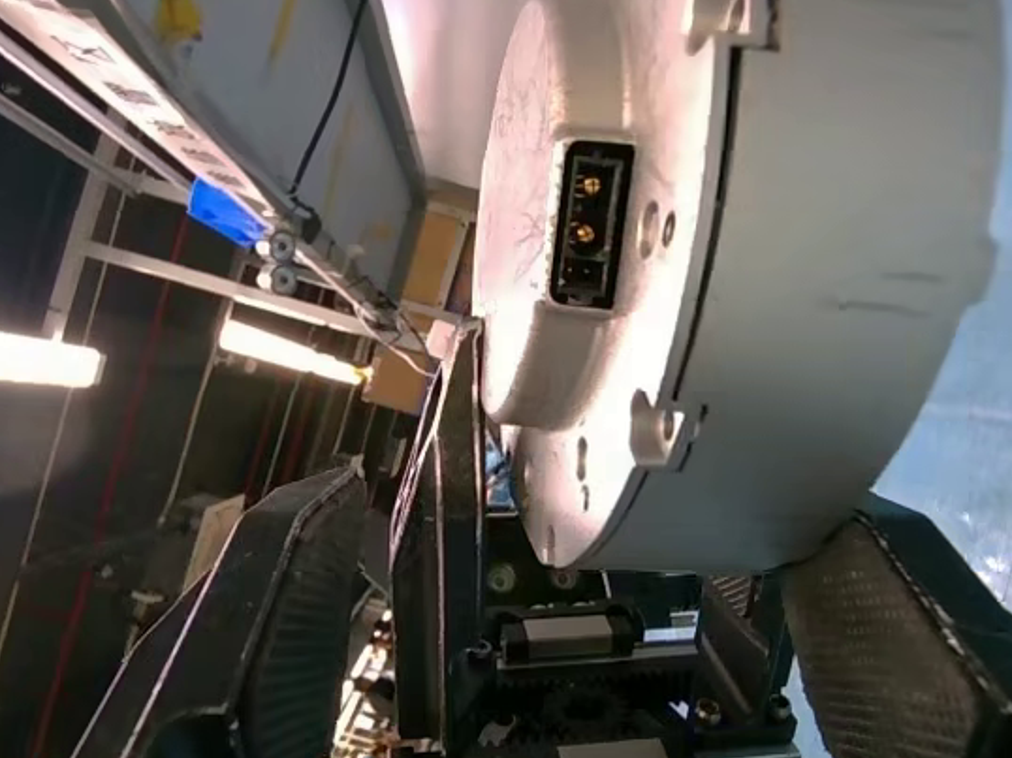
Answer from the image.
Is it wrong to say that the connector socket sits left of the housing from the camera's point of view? no
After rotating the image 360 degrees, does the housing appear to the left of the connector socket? no
